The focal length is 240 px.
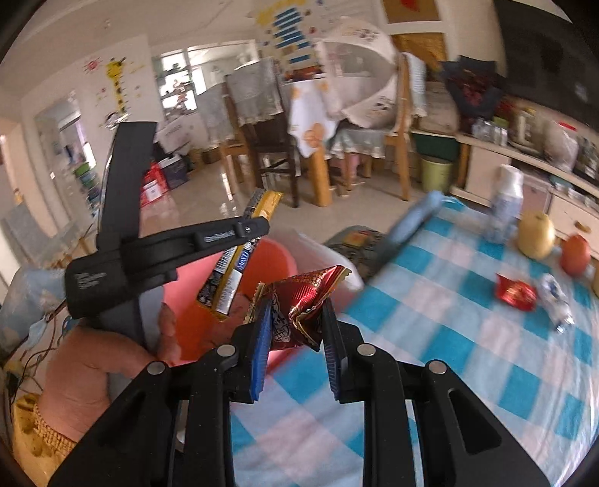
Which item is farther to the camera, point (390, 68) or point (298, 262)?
point (390, 68)

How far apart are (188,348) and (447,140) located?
4.993 feet

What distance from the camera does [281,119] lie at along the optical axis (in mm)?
1162

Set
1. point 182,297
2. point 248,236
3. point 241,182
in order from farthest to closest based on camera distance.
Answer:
point 241,182 → point 182,297 → point 248,236

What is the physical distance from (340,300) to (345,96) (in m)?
1.169

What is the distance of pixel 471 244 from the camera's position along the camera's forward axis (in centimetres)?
32.1

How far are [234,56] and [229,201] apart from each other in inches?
161.08

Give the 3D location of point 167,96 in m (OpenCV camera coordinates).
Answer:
(-2.151, -2.399, 2.831)

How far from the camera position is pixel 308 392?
0.651 feet

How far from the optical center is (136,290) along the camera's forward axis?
0.091 metres

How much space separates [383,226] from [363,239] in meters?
0.577

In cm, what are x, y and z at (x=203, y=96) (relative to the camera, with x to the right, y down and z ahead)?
(-68.6, -105.6, 134.4)

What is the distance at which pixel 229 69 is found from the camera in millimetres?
3909

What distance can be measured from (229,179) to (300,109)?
108.1cm

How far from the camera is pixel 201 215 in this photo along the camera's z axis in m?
1.784

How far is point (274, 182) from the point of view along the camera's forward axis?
189.4 centimetres

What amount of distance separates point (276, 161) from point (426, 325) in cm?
165.4

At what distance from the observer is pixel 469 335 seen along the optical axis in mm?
203

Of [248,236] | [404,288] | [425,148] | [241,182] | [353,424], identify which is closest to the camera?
[248,236]

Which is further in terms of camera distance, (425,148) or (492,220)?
(425,148)

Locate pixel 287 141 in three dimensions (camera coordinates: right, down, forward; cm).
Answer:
(-6.6, -57.7, 124.9)

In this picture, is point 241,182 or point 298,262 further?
point 241,182

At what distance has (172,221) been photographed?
1.831 m
